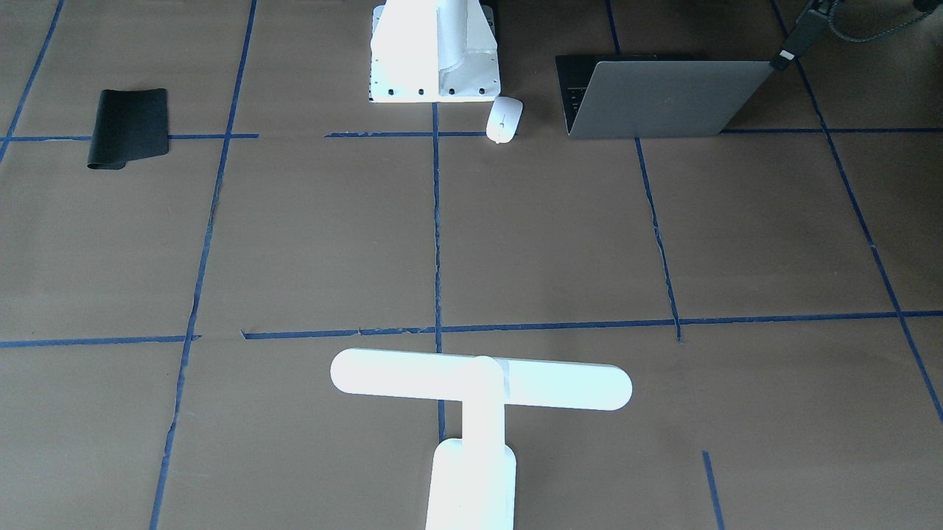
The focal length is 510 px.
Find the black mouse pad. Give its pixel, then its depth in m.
(129, 125), 0.975 m
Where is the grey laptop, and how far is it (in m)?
(609, 96), 0.877 m
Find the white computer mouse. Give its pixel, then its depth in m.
(504, 117), 0.992 m
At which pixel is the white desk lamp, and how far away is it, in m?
(474, 478), 0.423 m
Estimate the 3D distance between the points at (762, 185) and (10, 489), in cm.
132.5
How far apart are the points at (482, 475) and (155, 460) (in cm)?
57.2
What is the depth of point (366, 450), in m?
0.76
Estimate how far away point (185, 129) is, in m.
0.97
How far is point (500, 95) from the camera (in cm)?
103.8
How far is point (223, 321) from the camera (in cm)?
82.4
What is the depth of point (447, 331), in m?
0.84
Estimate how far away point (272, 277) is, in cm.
85.8
